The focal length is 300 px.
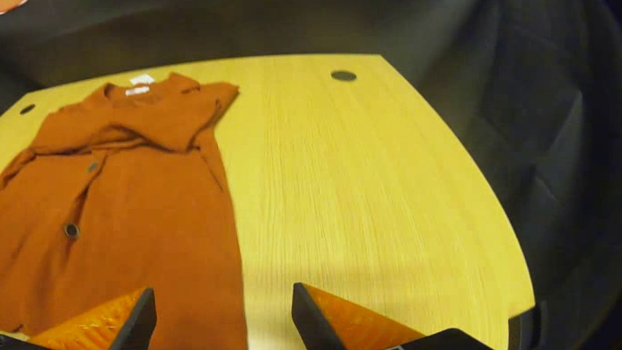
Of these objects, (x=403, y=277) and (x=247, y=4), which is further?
(x=247, y=4)

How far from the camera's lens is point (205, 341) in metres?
0.182

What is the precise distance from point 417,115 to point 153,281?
17.72 inches

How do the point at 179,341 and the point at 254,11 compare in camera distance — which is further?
the point at 254,11

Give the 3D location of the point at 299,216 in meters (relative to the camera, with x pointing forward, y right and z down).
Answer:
(0.289, -0.011, 0.048)

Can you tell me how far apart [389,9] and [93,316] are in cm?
78.1

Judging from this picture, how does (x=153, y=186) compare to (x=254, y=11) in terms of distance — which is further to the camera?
(x=254, y=11)

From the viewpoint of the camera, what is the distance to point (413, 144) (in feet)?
1.273

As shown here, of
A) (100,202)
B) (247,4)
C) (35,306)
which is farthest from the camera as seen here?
(247,4)

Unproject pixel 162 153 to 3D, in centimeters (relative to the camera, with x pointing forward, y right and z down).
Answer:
(33.9, -19.4, -3.3)

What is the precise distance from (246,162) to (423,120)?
29.2 centimetres

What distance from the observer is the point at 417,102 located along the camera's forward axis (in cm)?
47.9

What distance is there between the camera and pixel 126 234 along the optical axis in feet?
0.795

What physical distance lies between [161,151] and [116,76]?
0.456m

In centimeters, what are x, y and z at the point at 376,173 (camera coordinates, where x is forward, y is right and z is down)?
(34.1, 8.0, -0.1)

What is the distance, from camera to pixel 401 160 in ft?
1.186

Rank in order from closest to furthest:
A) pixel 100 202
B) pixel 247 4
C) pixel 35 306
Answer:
pixel 35 306 → pixel 100 202 → pixel 247 4

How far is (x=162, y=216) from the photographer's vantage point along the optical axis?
0.875 feet

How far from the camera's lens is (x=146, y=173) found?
310 mm

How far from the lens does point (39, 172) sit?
285 millimetres

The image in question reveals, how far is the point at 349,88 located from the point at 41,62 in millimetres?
834

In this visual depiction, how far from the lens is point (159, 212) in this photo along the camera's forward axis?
27.1cm

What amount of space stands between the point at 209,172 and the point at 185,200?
0.171 feet
